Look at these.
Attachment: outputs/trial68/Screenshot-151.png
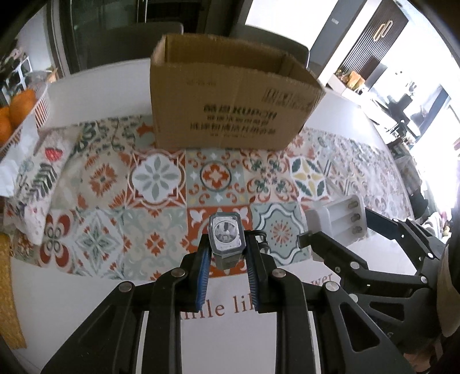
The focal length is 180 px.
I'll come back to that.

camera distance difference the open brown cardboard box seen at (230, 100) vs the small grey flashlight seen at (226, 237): 4 in
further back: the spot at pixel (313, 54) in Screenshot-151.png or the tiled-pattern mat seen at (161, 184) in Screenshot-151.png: The spot at pixel (313, 54) in Screenshot-151.png
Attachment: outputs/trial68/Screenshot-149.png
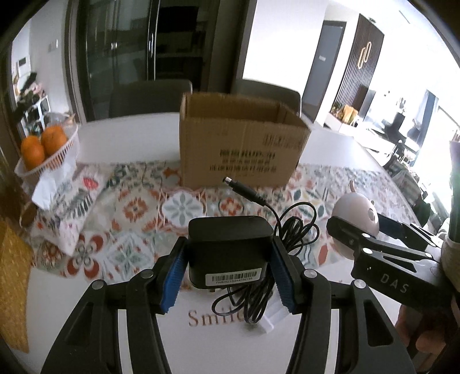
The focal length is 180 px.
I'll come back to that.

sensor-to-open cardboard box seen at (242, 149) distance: 12 in
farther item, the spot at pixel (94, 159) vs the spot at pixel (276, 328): The spot at pixel (94, 159)
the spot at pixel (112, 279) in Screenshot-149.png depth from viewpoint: 8 in
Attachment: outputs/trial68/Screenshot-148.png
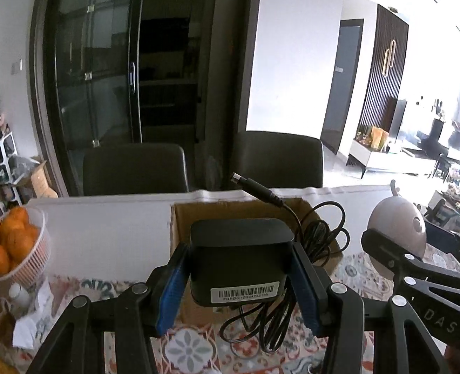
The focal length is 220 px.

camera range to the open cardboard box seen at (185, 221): 14 in
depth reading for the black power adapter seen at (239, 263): 4 in
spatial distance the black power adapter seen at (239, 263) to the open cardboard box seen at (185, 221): 11 in
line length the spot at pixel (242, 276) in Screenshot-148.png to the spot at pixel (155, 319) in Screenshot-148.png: 2 in
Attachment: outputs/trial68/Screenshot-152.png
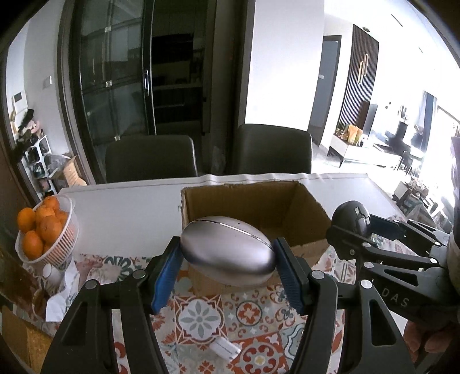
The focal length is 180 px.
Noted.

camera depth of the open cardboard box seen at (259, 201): 14 in
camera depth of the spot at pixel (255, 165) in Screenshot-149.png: 13 in
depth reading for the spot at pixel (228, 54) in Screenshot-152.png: 43 in
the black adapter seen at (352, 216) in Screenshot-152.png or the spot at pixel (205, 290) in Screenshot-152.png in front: The black adapter seen at (352, 216) in Screenshot-152.png
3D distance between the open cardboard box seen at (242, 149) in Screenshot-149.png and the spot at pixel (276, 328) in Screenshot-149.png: 12 in
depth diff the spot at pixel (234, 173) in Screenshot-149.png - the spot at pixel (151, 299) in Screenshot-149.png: 11 in
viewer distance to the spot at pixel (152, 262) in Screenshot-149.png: 10 in
